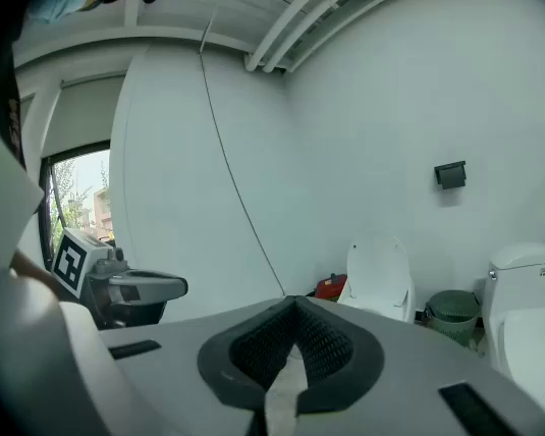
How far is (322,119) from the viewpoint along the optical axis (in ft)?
4.013

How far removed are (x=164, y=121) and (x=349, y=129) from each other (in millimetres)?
1366

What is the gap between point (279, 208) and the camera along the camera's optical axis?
126.3 cm

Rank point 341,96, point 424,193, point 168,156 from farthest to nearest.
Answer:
1. point 341,96
2. point 168,156
3. point 424,193

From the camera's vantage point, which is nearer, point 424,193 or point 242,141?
point 424,193

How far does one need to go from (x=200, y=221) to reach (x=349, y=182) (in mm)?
1142

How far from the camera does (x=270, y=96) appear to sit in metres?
1.372

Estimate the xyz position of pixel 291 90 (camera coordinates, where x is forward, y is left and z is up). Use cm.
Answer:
(145.1, -17.7, 145.6)

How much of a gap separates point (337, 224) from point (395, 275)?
736 mm

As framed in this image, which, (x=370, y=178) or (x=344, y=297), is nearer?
(x=344, y=297)

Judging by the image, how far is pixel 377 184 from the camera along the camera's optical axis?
3.102ft

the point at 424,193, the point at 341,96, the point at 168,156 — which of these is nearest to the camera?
the point at 424,193

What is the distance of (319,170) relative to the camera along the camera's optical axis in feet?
4.517

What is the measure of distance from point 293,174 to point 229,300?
1155 millimetres

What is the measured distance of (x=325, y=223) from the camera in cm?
143.0

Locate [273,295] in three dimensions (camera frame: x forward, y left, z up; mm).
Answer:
(1128, 3, -608)

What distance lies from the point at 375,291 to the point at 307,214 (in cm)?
87.8

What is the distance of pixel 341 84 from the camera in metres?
0.970

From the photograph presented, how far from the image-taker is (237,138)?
3.753 feet

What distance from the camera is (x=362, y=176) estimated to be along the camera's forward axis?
103.5 cm

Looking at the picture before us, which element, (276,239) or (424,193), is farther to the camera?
(276,239)

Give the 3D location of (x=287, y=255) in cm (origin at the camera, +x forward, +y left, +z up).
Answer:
(124.5, -12.3, -30.8)

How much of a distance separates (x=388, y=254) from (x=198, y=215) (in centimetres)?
114.0
